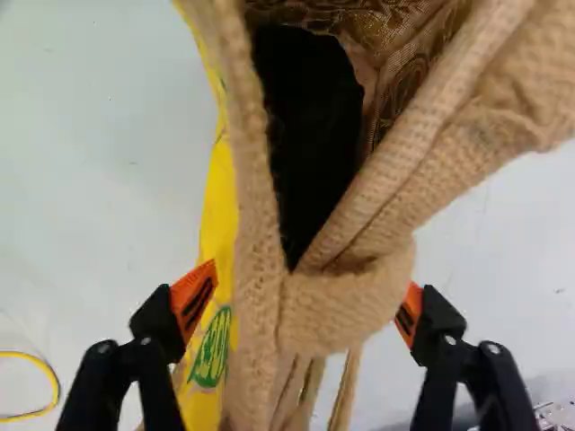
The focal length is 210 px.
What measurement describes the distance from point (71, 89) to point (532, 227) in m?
0.71

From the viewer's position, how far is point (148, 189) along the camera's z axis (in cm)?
32.7

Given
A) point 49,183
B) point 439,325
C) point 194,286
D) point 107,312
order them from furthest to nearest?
point 107,312 → point 49,183 → point 194,286 → point 439,325

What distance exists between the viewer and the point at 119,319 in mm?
386

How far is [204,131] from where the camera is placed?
0.993ft

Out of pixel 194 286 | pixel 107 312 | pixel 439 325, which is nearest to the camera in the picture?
pixel 439 325

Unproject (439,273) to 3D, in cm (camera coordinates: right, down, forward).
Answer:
(22.5, 7.6, 33.4)

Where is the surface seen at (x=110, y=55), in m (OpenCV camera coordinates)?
(-0.255, -0.235, 0.284)

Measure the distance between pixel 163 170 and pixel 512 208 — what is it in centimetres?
51.7

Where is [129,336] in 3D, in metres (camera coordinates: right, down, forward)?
(-0.311, 0.209, 0.395)

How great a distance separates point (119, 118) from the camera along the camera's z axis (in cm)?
30.4

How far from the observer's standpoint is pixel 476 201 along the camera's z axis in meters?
0.31

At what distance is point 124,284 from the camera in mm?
368

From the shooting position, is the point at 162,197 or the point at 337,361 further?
the point at 337,361

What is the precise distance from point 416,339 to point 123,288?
0.45m

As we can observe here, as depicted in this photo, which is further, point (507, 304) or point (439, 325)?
point (507, 304)

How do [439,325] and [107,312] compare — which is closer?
[439,325]

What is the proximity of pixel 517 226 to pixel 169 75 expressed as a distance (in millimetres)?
544

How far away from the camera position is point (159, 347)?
0.11 m

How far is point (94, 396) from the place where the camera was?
3.44 inches

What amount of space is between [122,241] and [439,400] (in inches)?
17.13

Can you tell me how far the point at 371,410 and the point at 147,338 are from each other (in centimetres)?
47.6

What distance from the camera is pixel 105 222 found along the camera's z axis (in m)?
0.34
